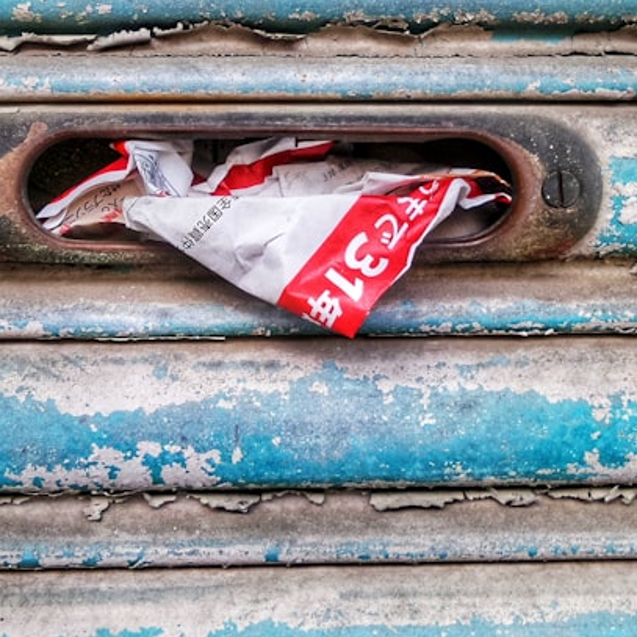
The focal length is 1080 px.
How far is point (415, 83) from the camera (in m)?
0.351
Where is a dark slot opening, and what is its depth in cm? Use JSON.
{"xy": [213, 152], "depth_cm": 37.1}
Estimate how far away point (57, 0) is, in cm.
34.9
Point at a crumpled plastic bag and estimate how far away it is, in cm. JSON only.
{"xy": [280, 216], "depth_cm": 34.2}
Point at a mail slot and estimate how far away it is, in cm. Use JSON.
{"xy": [69, 140], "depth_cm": 36.4}
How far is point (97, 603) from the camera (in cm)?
36.0
